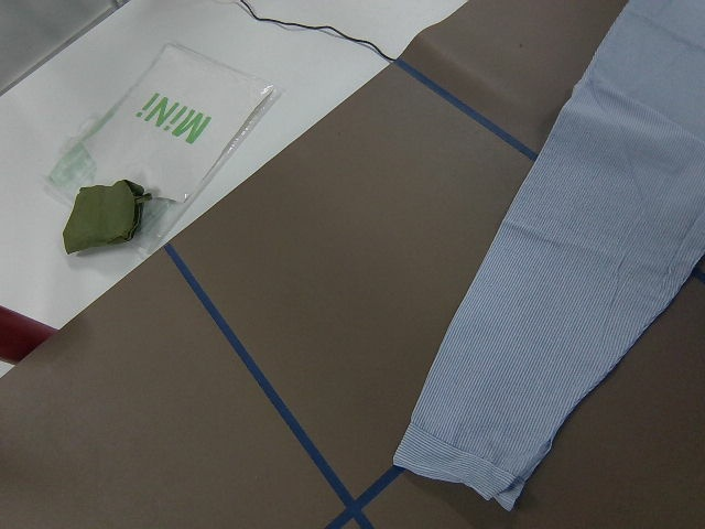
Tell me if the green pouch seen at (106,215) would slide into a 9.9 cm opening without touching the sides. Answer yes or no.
no
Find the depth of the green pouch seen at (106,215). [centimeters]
79.5 cm
